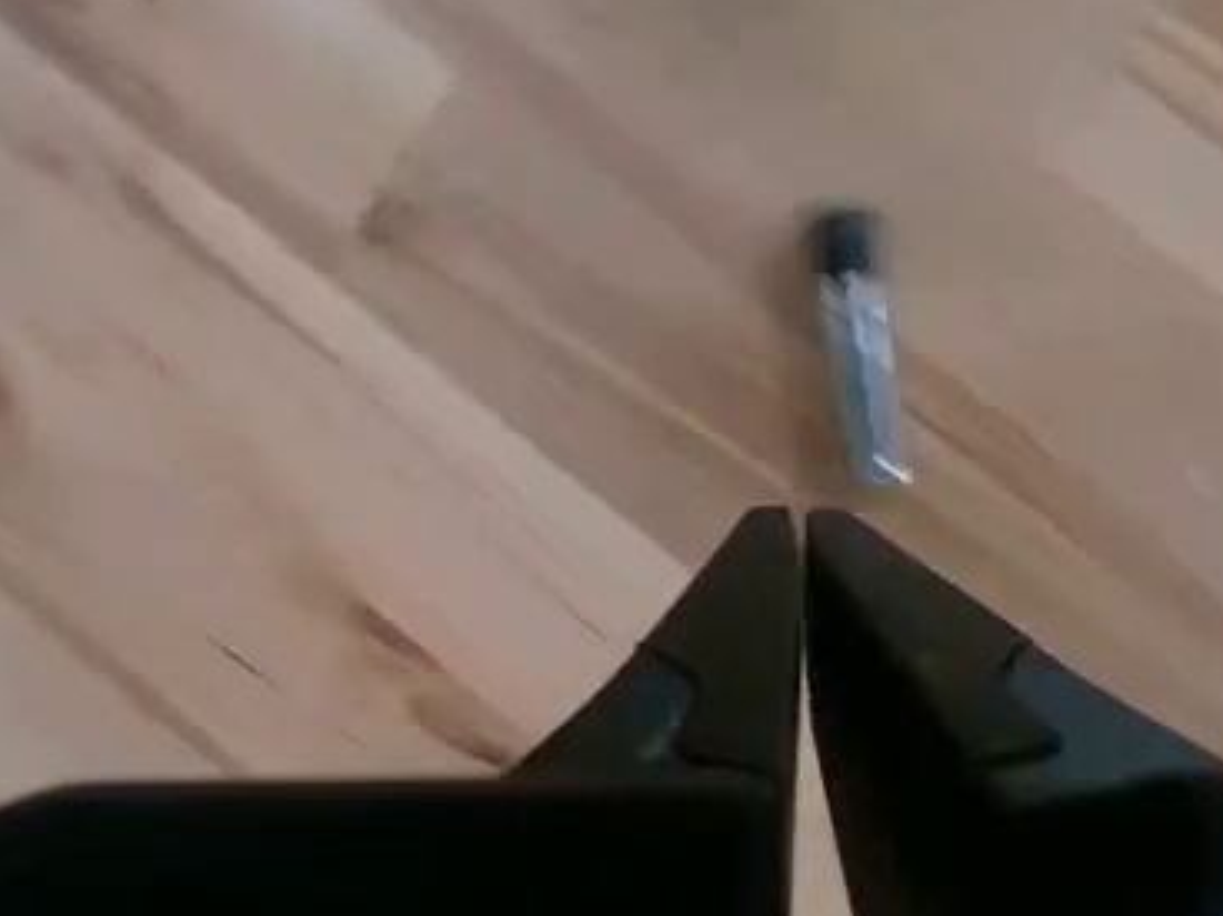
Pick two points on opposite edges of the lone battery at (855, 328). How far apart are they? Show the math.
Physical size ≈ 4.5 cm
Edges: (839, 209), (878, 485)
Apparent size = √((878 - 839)² + (485 - 209)²) = 279 px
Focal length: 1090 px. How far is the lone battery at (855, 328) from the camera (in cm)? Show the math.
Distance from the camera = focal length × physical size / apparent size = 1090 × 4.5 / 279 = 17.6 cm
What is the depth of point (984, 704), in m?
0.066
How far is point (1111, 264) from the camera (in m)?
0.168
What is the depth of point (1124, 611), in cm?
17.3
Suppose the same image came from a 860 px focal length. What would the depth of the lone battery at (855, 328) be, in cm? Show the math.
Distance from the camera = focal length × physical size / apparent size = 860 × 4.5 / 279 = 13.9 cm
